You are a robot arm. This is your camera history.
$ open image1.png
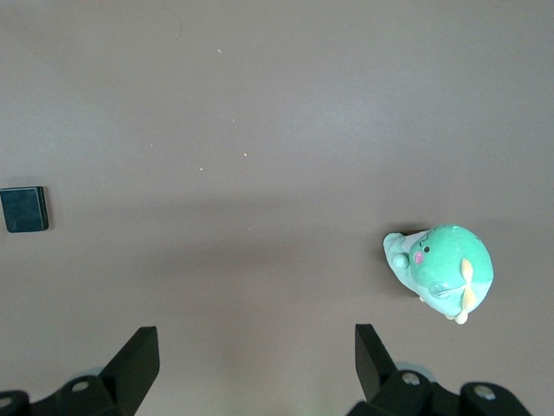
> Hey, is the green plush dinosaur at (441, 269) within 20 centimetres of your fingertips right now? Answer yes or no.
No
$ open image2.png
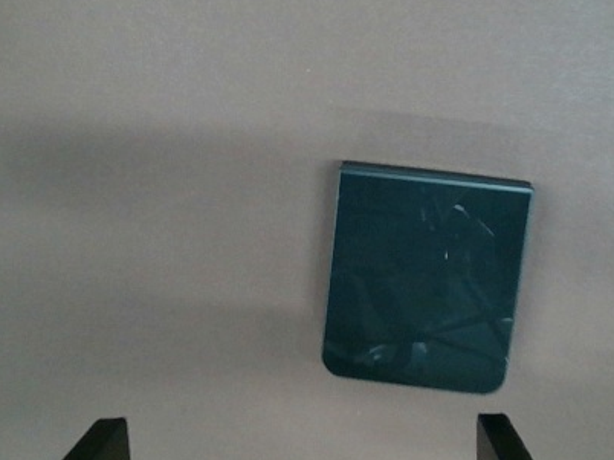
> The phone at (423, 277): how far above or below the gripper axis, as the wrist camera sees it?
Move 2.9 centimetres up.
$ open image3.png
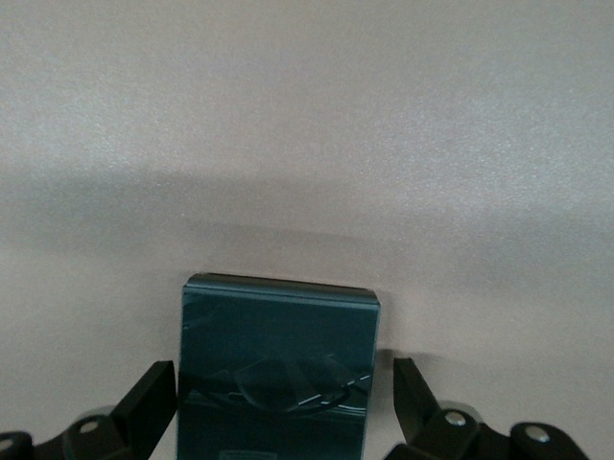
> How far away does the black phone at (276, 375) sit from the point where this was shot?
13.3 centimetres.
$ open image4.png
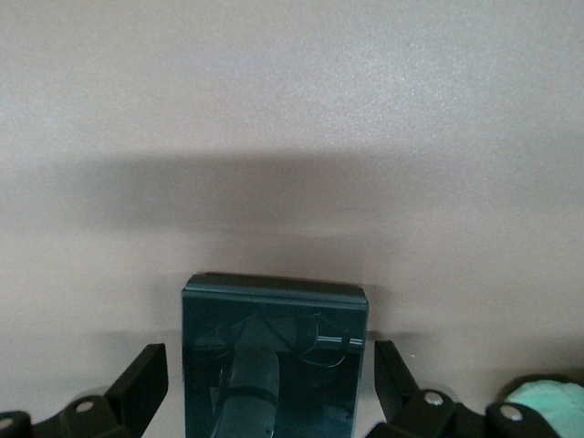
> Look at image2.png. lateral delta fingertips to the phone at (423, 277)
It's 4.1 centimetres right.
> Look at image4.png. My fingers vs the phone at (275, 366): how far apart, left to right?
0.3 centimetres right.
